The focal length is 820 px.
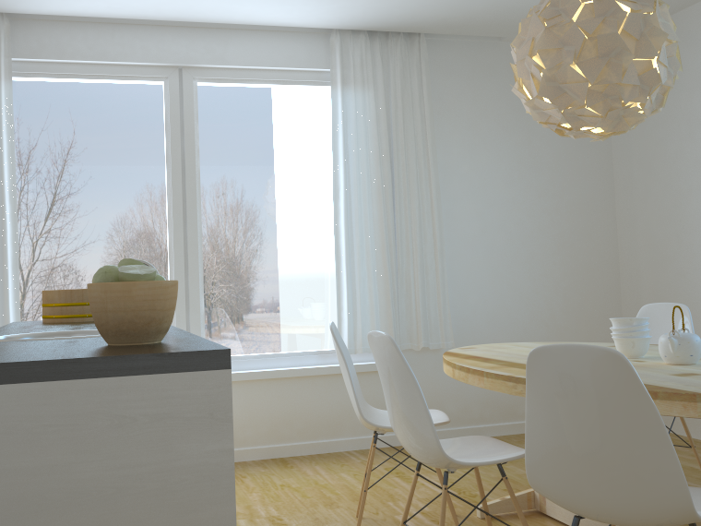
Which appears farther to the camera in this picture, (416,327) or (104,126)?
(416,327)

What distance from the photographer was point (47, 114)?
15.9 ft

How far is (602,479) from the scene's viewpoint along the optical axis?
2.03 meters

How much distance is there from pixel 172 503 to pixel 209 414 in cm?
18

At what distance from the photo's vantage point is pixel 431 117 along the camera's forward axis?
5.43 m

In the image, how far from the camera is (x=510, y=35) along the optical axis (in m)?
5.56

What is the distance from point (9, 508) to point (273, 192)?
3.88 metres

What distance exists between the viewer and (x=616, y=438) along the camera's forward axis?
1.98m

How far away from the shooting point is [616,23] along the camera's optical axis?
2.92 metres

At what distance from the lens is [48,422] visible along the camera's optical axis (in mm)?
1498

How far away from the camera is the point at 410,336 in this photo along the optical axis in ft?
17.4

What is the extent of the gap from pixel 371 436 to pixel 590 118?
2.87 m

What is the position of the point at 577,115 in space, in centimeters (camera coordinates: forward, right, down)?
(309, 85, -55)

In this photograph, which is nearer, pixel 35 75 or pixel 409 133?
pixel 35 75

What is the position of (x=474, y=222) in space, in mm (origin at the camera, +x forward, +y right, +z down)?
(5578, 841, -274)

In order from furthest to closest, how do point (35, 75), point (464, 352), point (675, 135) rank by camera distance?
point (675, 135) → point (35, 75) → point (464, 352)

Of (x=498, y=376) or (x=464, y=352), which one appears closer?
(x=498, y=376)

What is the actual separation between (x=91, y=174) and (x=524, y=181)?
9.51 ft

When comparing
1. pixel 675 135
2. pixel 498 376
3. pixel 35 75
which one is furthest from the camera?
pixel 675 135

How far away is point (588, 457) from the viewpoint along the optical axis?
204 cm

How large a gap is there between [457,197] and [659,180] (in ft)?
4.36

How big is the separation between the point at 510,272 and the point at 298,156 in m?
1.66

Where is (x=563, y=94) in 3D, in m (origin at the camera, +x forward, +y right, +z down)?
(3.05, 0.79, -0.63)
